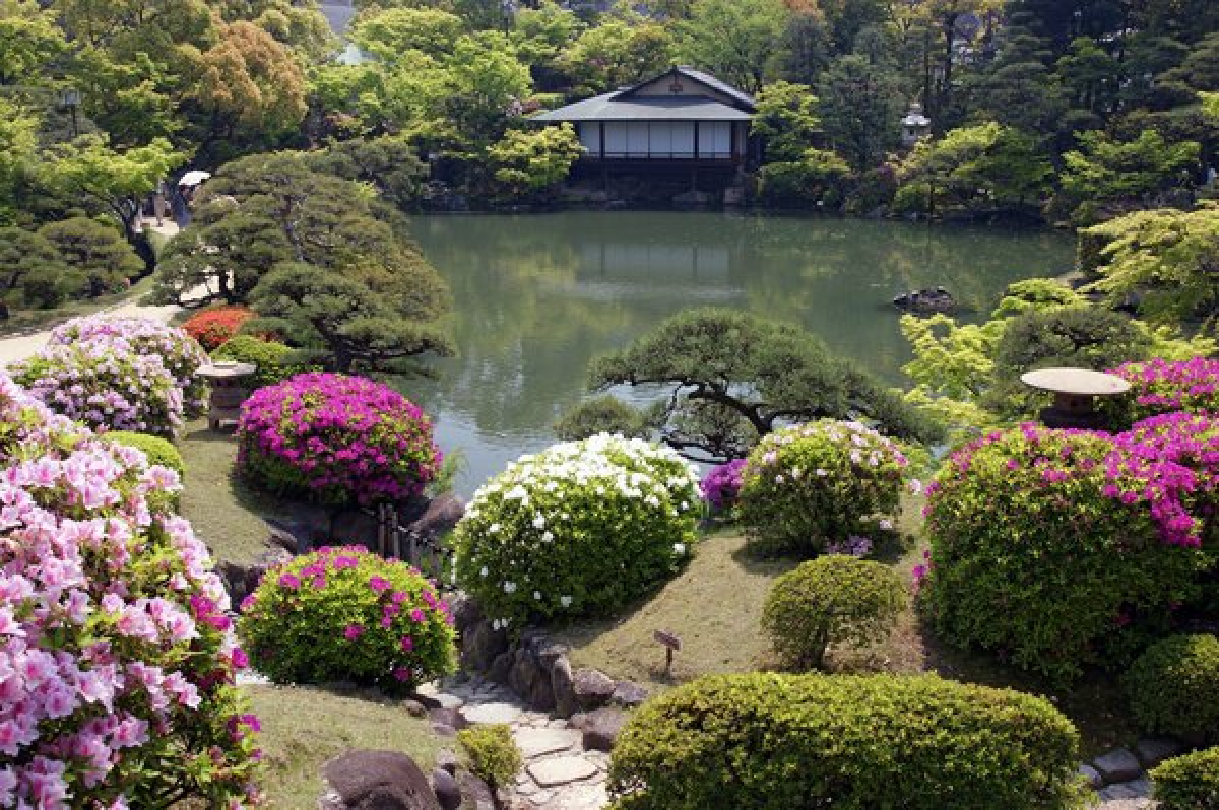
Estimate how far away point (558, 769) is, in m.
5.543
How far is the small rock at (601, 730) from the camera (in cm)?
580.9
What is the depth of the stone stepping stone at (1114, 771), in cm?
517.6
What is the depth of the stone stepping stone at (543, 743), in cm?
591.0
